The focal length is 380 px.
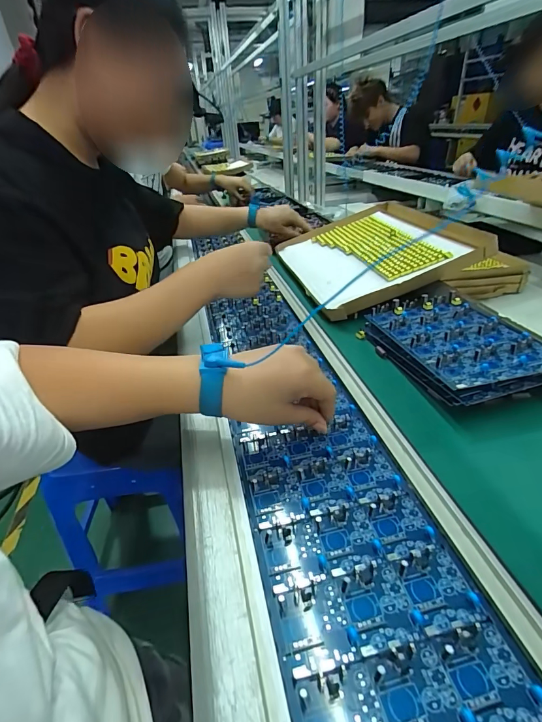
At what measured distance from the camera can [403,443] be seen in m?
0.349

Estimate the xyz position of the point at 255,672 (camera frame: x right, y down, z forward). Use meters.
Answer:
(-0.009, 0.176, 0.212)

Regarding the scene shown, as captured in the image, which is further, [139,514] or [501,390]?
[139,514]

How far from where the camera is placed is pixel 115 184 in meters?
0.665

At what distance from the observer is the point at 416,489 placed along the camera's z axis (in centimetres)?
32.0

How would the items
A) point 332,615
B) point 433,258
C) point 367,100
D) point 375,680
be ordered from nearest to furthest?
point 375,680
point 332,615
point 433,258
point 367,100

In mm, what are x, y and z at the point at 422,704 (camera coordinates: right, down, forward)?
(83, 187, 205)

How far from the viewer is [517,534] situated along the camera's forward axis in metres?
0.272

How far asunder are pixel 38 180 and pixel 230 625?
20.85 inches

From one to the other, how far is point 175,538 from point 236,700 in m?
1.002

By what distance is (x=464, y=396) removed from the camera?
1.177 ft

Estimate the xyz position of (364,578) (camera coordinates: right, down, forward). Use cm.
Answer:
(6.5, 15.2, 26.2)

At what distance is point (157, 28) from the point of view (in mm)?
531

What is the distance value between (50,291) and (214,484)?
298 mm

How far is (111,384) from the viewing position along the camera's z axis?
13.23 inches

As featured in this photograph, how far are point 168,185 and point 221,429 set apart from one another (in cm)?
131.3

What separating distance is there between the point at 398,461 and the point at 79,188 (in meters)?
0.553

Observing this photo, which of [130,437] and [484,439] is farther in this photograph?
[130,437]

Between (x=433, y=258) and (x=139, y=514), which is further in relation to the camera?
(x=139, y=514)

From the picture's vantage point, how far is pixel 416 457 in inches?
13.16

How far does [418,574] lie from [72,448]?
0.283m

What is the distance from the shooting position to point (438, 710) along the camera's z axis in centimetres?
20.2

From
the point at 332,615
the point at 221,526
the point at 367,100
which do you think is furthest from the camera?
the point at 367,100
